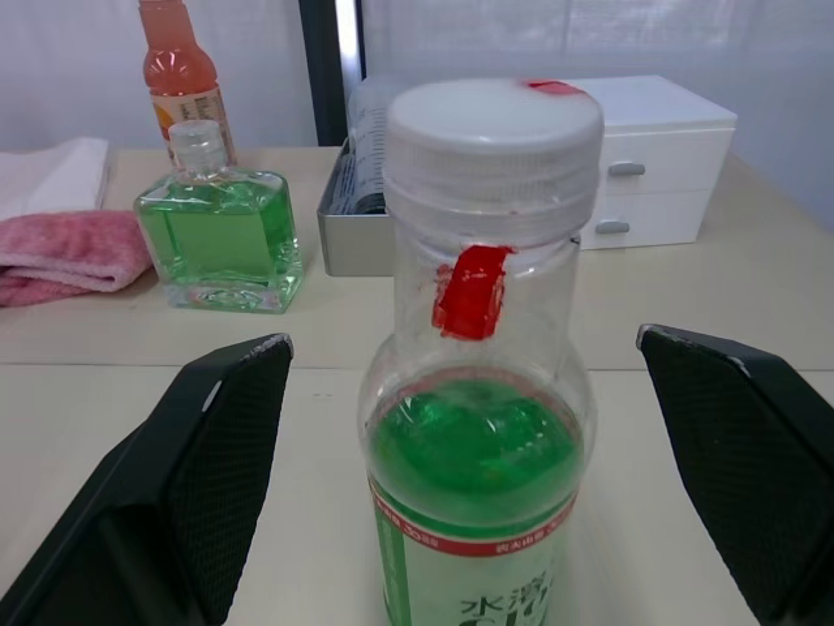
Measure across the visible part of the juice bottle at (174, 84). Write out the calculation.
True size ≈ 6.0 cm
Endpoints: (150, 90), (216, 75)
Size in pixels = √((216 − 150)² + (90 − 75)²) = 68 px
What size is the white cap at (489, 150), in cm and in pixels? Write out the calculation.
True size ≈ 3.4 cm
Endpoints: (387, 143), (598, 159)
Size in pixels = √((598 − 387)² + (159 − 143)²) = 212 px
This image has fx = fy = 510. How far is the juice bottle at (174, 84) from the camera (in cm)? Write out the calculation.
Distance = focal length × true size / size in pixels = 510 × 6.0 / 68 = 45.0 cm
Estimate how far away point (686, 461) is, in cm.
8.6
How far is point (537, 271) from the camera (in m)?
0.087
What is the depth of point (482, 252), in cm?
8.0
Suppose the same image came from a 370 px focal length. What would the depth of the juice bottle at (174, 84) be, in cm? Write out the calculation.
Distance = focal length × true size / size in pixels = 370 × 6.0 / 68 = 32.6 cm
